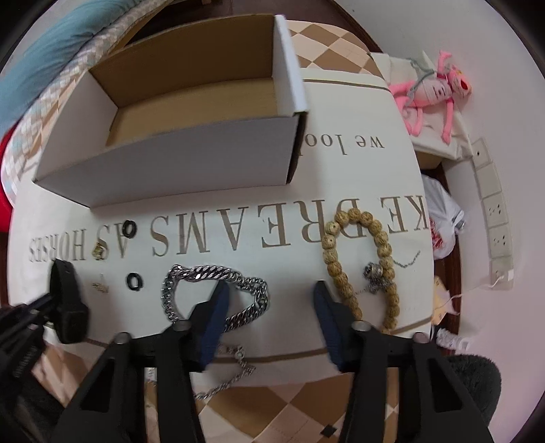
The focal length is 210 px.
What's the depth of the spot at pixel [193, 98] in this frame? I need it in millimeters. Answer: Approximately 153 mm.
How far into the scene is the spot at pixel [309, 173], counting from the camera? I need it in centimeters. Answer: Approximately 14.3 cm.
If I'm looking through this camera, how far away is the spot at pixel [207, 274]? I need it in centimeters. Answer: Approximately 13.0 cm.
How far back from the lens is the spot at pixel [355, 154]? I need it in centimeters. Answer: Approximately 14.7 cm.
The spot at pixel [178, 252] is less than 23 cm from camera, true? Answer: Yes.
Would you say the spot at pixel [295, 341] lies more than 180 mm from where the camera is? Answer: No.
